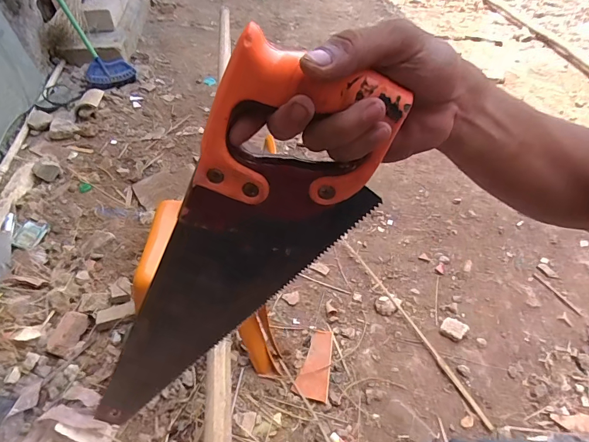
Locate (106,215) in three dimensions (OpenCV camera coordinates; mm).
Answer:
(-542, -16, 1126)

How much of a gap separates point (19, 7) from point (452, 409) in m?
1.83

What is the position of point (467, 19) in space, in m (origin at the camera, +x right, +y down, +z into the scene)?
(1.046, -1.222, 2.357)

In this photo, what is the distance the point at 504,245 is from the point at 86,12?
1848mm

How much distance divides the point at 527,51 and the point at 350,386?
2.00 metres

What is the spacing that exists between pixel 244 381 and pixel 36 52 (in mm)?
1503

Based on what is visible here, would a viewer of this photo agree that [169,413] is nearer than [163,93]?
Yes

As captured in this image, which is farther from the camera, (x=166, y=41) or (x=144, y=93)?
(x=166, y=41)

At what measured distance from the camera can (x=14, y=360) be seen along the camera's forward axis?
0.81 meters

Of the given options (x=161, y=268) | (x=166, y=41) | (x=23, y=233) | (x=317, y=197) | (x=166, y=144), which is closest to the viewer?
(x=317, y=197)

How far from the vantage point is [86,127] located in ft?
4.55

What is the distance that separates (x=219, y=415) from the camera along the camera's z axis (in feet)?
1.88

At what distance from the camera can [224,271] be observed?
13.08 inches

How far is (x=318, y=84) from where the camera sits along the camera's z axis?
21.8 cm

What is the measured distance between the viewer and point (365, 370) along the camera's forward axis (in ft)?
2.62

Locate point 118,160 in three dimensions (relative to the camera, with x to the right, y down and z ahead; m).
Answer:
(-0.588, -0.203, 1.304)

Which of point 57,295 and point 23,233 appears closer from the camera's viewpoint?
point 57,295

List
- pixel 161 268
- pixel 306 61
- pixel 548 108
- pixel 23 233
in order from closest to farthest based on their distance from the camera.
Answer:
pixel 306 61, pixel 161 268, pixel 23 233, pixel 548 108

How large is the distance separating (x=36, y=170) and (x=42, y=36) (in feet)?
2.30

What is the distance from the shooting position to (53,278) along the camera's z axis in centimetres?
96.4

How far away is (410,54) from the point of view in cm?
21.6

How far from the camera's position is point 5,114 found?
1224mm

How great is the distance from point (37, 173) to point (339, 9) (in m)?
2.07
